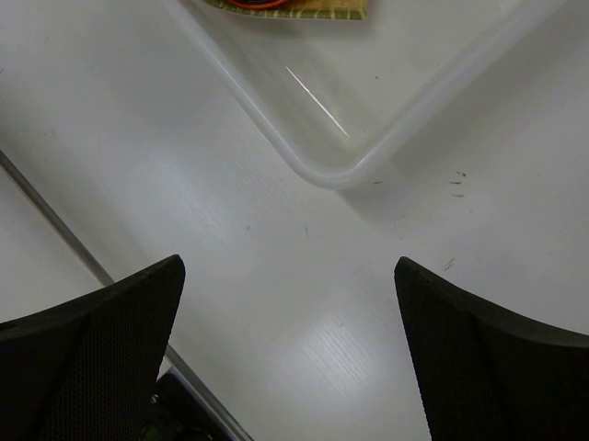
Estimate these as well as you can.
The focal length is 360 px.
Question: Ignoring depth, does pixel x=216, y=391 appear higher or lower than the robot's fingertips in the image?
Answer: Lower

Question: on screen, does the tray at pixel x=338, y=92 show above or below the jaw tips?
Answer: Above

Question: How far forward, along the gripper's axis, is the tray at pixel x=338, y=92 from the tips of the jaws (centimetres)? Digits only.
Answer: 27.6

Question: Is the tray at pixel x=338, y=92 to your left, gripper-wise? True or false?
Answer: False

